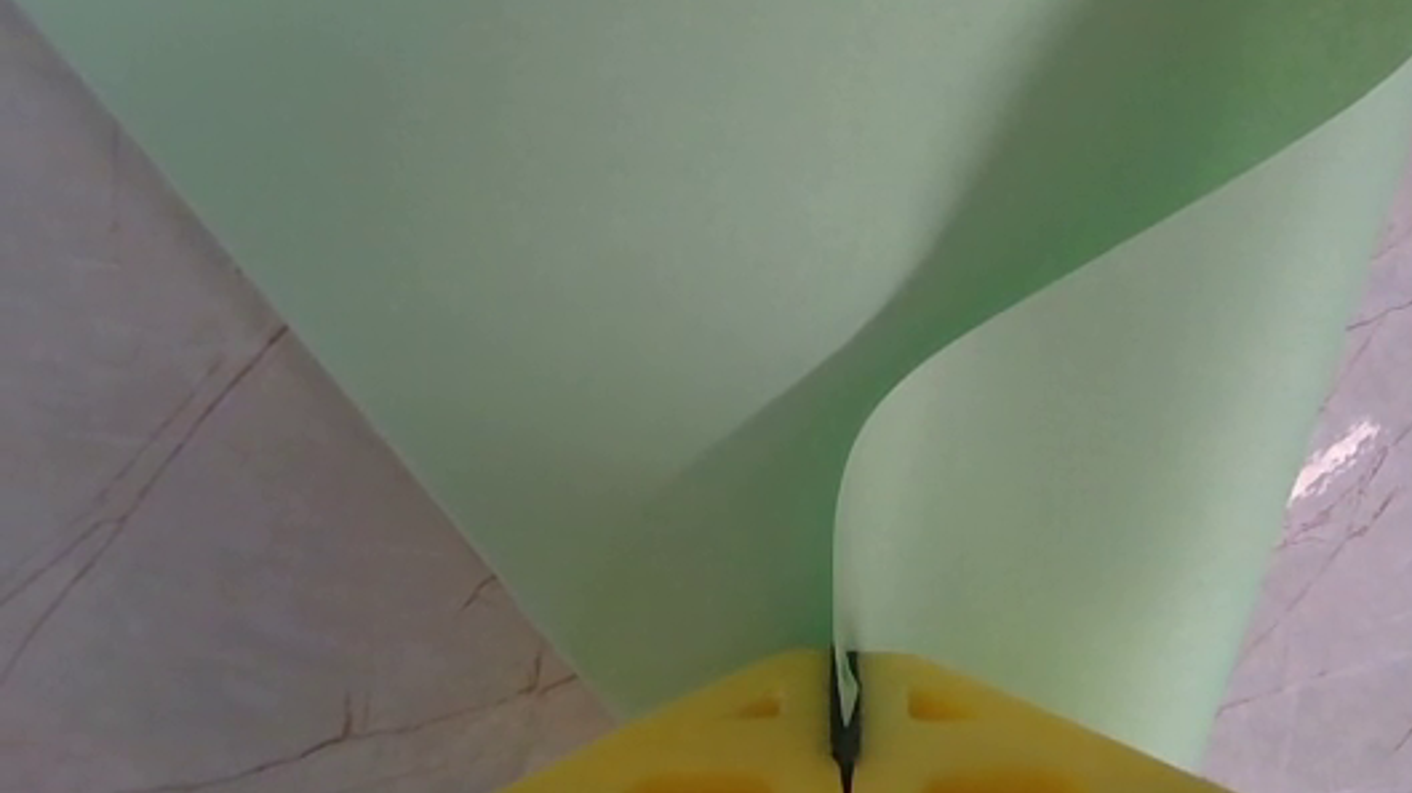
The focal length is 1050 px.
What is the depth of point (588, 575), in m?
0.088
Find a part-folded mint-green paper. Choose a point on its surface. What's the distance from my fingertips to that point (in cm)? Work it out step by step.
Where the fingertips would meet: pixel (848, 712), depth ≈ 9.3 cm
Part-folded mint-green paper: pixel (804, 124), depth ≈ 8.6 cm
Forward = object depth - fingertip depth = 8.6 - 9.3 = -0.7 cm
Right of the fingertips ≈ -0.4 cm
Down from the fingertips ≈ -5.1 cm
Straight-line distance = sqrt(forward^2 + right^2 + down^2) = sqrt((-0.7)^2 + (-0.4)^2 + (-5.1)^2) = 5.2 cm
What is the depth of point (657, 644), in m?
0.091
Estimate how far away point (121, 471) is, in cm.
7.4
